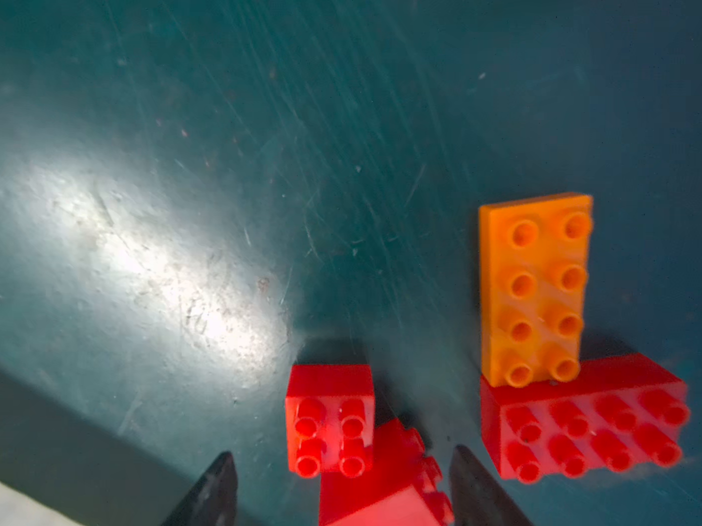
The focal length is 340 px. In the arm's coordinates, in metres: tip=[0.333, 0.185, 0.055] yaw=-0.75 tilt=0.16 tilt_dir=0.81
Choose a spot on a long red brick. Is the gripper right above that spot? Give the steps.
Long red brick: pixel (581, 415)
Going straight down, the gripper lands at: (331, 408)
Offset right in the picture: about 0.086 m
Offset up in the picture: about -0.002 m
Picture right, in the arm's axes = (cos(yaw), sin(yaw)) = (cos(-0.75), sin(-0.75)) = (0.732, -0.682)
Picture up, in the arm's axes = (-sin(yaw), cos(yaw)) = (0.682, 0.732)
Move = offset right * picture right + offset up * picture up = 0.086 * (0.732, -0.682) + (-0.002) * (0.682, 0.732) = (0.062, -0.060) m
Target = tip + move = (0.333, 0.185) + (0.062, -0.060) = (0.395, 0.125) m
Length of the move = sqrt(0.062^2 + (-0.060)^2) = 0.086 m
Lined up (within 0.02 m)? 0.086 >= 0.02, so no
